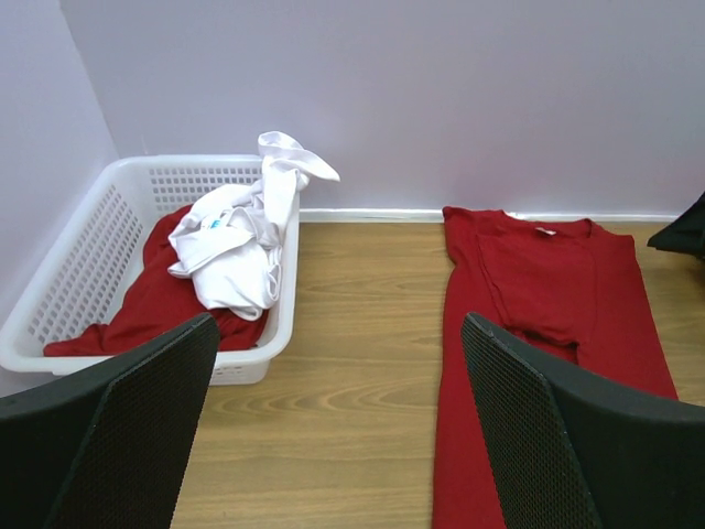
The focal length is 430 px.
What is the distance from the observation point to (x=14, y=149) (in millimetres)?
426

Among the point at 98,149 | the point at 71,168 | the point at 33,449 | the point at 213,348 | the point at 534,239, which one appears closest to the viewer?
the point at 33,449

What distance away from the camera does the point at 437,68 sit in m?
0.56

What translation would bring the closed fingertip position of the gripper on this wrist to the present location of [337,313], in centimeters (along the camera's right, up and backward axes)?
(-1.7, -3.8, -40.9)

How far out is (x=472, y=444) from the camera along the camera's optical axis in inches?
17.13

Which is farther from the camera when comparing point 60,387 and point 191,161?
point 191,161

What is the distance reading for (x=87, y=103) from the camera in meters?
0.55

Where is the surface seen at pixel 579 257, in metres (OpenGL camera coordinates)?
(0.334, 0.019, -0.638)

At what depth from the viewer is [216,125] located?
604 millimetres

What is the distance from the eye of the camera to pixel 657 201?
717 millimetres

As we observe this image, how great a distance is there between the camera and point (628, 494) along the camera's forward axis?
0.06m

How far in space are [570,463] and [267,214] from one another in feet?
1.54

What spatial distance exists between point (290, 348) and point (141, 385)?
425 millimetres

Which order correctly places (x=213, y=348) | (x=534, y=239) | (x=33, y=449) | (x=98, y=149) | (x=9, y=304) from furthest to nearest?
1. (x=534, y=239)
2. (x=98, y=149)
3. (x=9, y=304)
4. (x=213, y=348)
5. (x=33, y=449)

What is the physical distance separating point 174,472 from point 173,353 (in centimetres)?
3.2

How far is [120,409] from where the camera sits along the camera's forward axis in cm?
9.0

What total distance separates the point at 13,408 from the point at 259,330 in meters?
0.45

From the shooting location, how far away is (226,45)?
0.53 m

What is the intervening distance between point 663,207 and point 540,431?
0.82 metres

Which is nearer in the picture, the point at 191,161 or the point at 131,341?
the point at 131,341

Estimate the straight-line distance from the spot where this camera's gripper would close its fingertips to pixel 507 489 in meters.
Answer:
0.07

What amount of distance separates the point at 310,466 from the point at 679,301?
0.55 meters

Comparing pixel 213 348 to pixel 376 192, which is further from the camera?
pixel 376 192

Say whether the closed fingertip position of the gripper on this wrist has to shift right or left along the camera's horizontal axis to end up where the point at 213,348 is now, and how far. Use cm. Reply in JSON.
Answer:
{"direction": "left", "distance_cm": 4.1}

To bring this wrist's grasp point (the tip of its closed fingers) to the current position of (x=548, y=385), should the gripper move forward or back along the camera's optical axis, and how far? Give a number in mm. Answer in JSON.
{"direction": "back", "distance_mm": 64}

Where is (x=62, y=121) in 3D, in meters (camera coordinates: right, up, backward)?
(-0.344, 0.173, -0.500)

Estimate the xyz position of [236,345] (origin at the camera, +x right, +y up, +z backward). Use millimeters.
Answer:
(-136, -86, -490)
